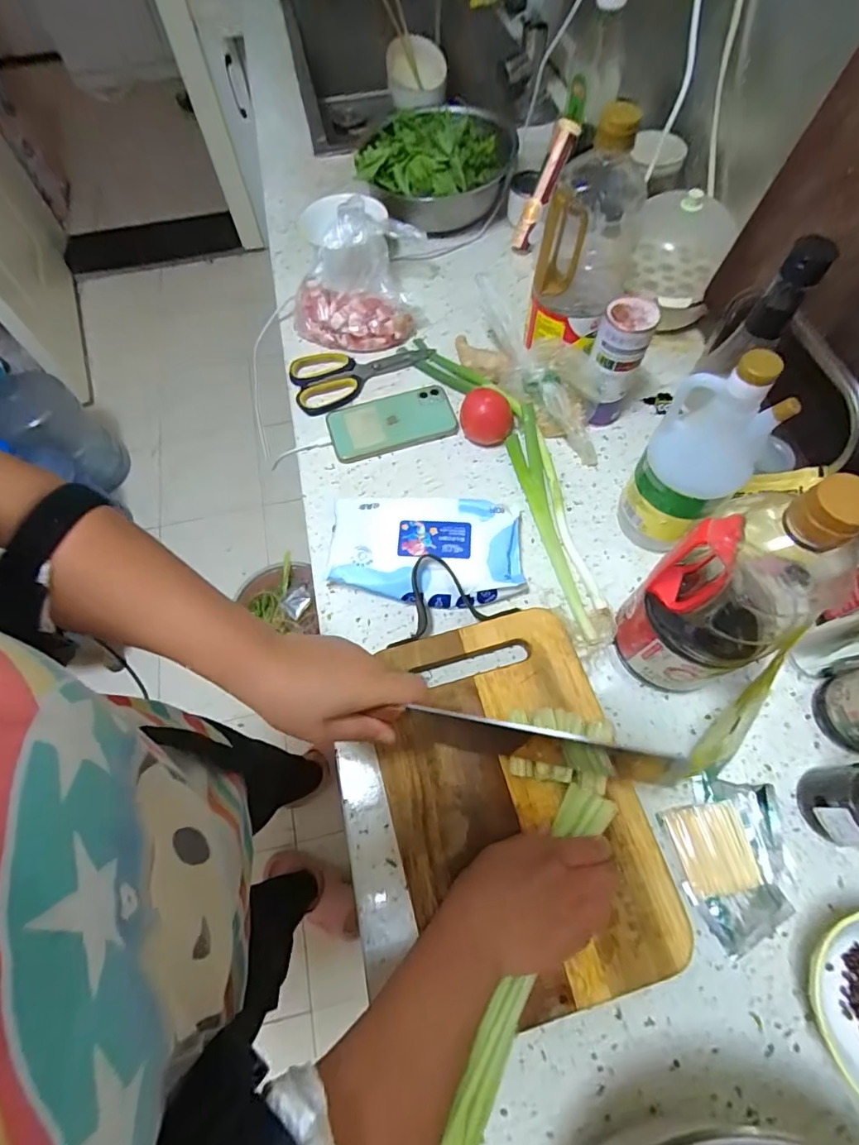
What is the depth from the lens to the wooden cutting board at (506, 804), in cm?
42.8
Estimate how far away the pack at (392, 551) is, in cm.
53.2
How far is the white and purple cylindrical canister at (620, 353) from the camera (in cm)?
56.5
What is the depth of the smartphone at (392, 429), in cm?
61.9
